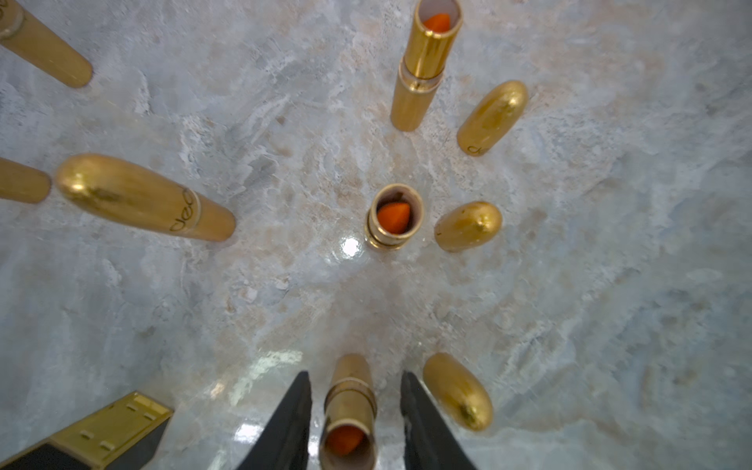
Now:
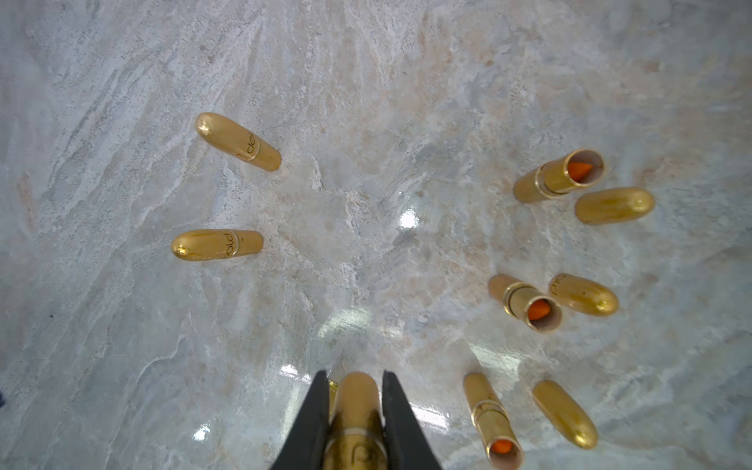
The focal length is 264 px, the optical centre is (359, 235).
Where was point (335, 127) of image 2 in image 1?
[173, 38]
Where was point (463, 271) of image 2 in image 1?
[334, 216]
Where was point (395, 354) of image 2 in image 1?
[242, 339]
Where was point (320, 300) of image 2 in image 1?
[133, 269]
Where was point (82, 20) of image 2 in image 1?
out of view
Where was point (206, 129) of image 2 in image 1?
out of view
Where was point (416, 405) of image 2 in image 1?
[265, 414]
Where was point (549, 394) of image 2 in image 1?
[440, 369]
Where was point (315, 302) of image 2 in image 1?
[126, 272]
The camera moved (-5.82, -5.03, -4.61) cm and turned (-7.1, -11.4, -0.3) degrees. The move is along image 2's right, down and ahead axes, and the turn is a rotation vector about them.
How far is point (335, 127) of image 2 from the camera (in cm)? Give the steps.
In image 1: (173, 38)
Lens distortion: small, but non-square pixels can throw off triangulation
Depth ≈ 20.4 cm
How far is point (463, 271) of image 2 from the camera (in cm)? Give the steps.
In image 1: (334, 216)
Lens distortion: small
Without the rotation = (334, 216) rotated by (7.1, 11.4, 0.3) degrees = (387, 183)
Parallax in y = 183 − 271 = -88 px
Pixels from centre = 183 − 235 = -52 px
Depth = (focal length × move down − pixels from centre × move ahead) ÷ parallax = (264 × (-5.03) − (-52) × (-4.61)) ÷ (-88) = (-1327.92 − 239.72) ÷ (-88) = -1567.64 ÷ (-88) = 17.8 cm
